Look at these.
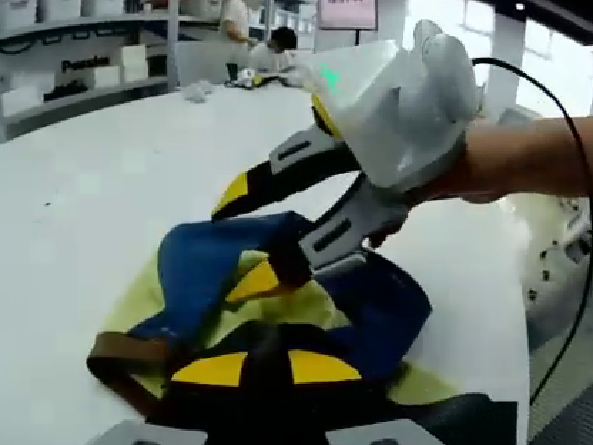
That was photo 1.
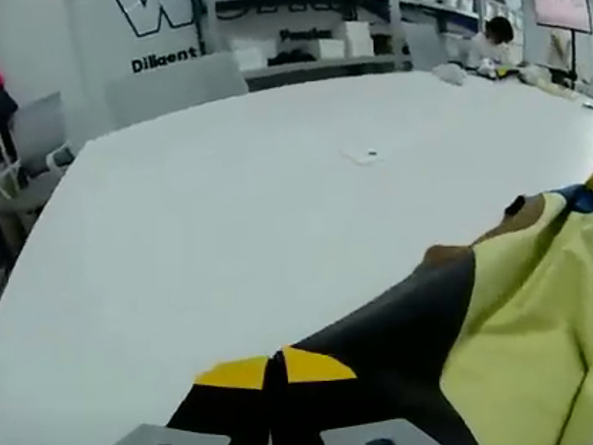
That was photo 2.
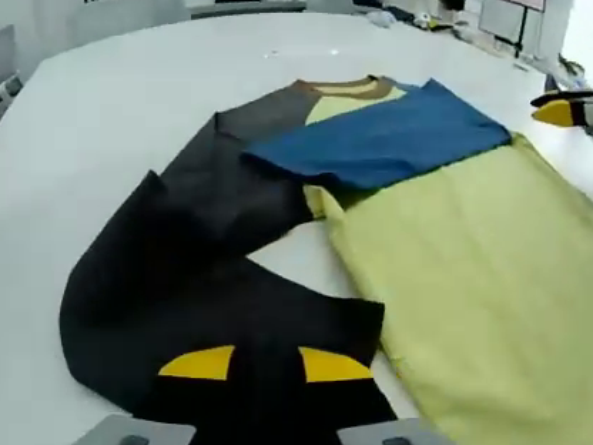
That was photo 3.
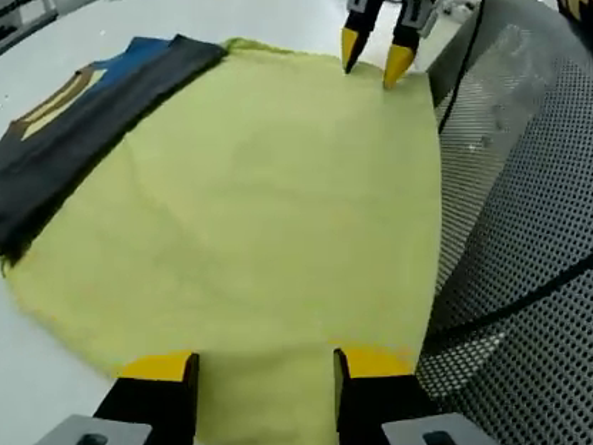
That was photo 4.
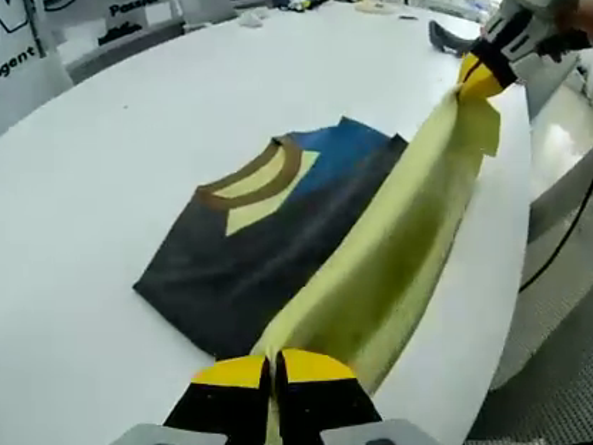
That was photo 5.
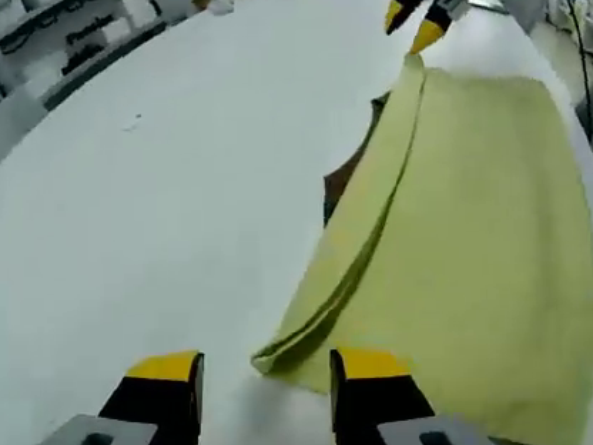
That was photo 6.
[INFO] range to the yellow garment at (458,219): 18.4cm
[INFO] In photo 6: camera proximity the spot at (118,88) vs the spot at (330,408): the spot at (330,408)
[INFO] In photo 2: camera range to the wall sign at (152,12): 172.6cm
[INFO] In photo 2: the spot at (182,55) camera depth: 202.7cm
